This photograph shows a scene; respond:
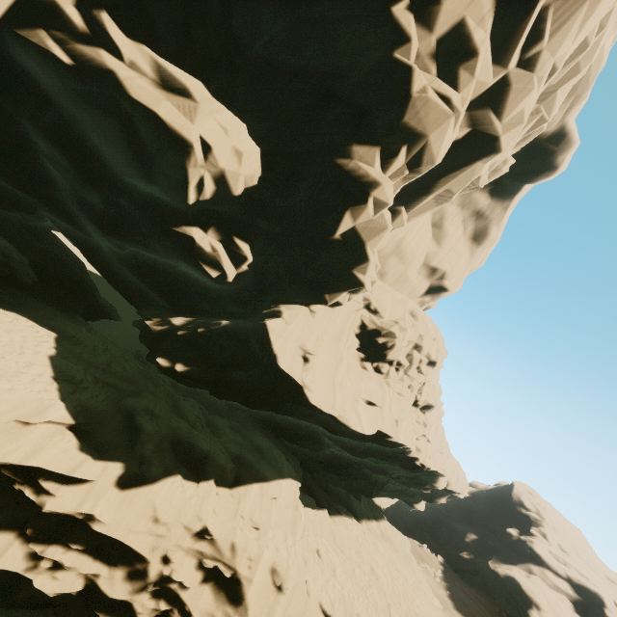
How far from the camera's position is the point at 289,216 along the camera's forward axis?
13.9 metres

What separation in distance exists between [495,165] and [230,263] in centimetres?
1780

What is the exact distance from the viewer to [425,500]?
3173cm

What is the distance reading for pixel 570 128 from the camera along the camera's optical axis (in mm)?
22406

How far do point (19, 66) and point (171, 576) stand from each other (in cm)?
1708

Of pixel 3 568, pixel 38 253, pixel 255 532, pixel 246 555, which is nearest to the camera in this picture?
pixel 3 568

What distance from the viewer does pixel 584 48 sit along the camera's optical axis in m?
15.4

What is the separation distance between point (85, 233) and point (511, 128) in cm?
2130

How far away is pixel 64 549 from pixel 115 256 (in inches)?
497

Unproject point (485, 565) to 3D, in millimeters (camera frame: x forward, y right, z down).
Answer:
(48094, 27579, 40053)

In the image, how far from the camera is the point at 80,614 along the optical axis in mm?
10070

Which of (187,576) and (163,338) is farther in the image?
(163,338)

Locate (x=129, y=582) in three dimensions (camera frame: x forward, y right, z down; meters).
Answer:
(9.79, -5.67, 8.70)

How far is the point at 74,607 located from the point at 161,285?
12.4 meters

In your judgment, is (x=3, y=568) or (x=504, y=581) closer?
(x=3, y=568)

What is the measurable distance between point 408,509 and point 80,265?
2898 inches

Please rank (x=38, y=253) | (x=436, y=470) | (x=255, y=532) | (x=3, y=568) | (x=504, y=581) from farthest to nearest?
1. (x=504, y=581)
2. (x=436, y=470)
3. (x=38, y=253)
4. (x=255, y=532)
5. (x=3, y=568)

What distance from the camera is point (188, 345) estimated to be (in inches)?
505

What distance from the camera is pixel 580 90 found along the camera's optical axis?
66.7 ft

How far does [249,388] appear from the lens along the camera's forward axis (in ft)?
37.9

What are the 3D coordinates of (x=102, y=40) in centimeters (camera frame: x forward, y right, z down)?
(918, -612, -796)

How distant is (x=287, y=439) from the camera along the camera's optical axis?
21.6m
